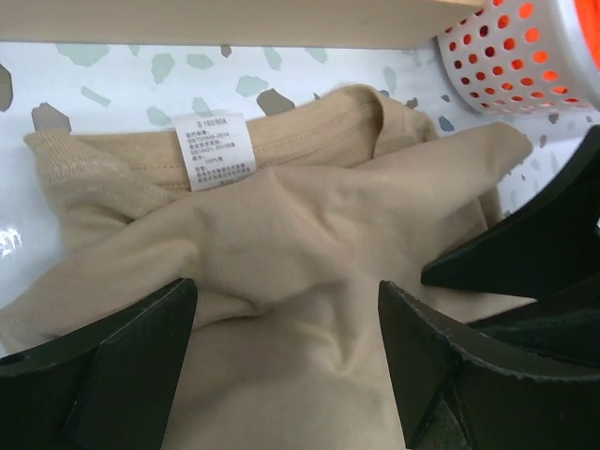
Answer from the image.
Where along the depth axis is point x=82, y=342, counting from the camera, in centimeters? ~8.3 cm
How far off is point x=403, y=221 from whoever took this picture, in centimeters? ~18.7 cm
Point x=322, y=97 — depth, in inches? ~7.6 in
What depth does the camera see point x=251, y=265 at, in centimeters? ~15.2 cm
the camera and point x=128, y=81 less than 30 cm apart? yes
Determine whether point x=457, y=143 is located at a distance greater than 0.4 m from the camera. no
